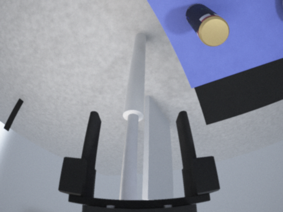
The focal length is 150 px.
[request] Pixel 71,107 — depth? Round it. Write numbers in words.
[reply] one hundred ninety-two centimetres
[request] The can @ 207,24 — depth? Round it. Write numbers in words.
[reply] twenty-two centimetres
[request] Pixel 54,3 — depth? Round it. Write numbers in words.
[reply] eighty-four centimetres
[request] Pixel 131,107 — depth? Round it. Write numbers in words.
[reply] sixty centimetres
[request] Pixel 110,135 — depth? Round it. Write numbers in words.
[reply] two hundred forty-nine centimetres
